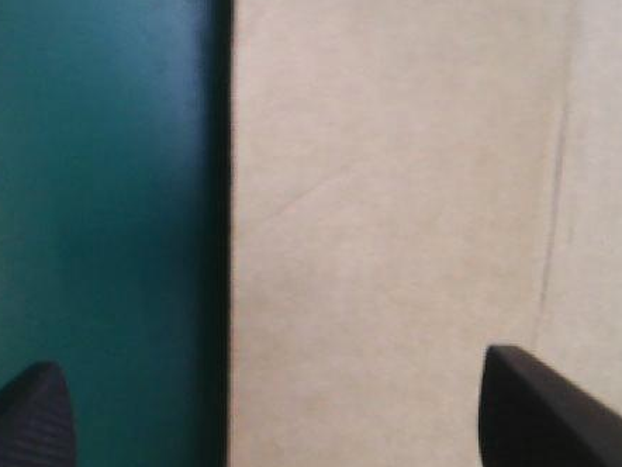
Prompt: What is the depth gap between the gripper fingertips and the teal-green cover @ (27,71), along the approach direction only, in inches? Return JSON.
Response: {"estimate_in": 3.1}

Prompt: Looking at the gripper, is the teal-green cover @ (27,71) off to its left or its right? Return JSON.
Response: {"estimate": "left"}

